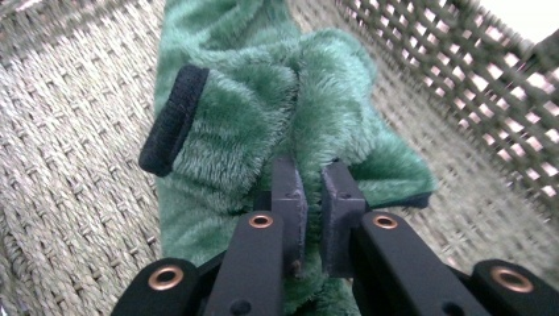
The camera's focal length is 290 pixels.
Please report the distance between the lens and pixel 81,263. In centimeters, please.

I'd say 15.6 centimeters.

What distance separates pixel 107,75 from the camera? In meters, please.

It's about 0.190 meters away.

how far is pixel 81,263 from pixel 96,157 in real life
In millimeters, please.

It comes to 62 millimeters.

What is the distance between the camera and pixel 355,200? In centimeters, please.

I'd say 7.8 centimeters.

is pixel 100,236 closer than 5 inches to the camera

No

